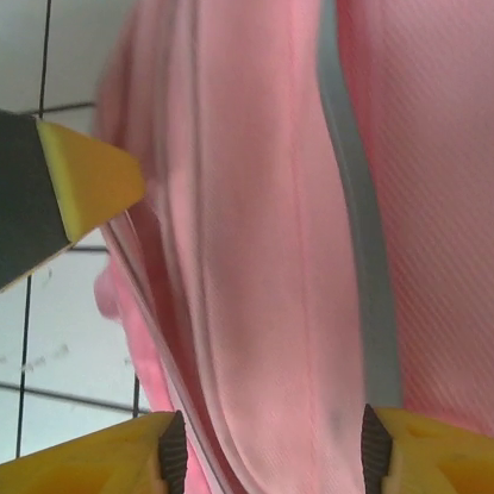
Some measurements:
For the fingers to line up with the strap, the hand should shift 3.0 cm right.
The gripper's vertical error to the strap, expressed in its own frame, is 1.1 cm up.
